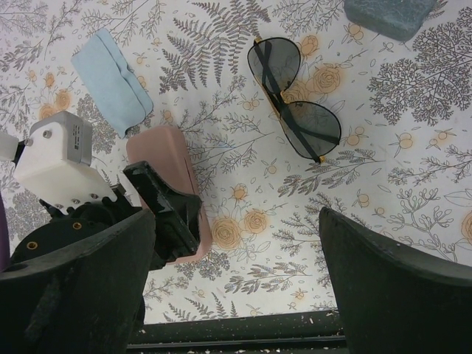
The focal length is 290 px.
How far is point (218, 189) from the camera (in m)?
0.349
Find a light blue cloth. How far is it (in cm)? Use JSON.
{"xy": [111, 82], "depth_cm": 38.4}
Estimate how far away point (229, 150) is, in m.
0.338
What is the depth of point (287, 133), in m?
0.311
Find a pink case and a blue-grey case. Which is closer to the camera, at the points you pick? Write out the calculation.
Pink case: at (166, 169), depth ≈ 33.7 cm
Blue-grey case: at (386, 15), depth ≈ 23.8 cm
Compare the depths: 23.8 < 33.7
Closer to the camera: blue-grey case
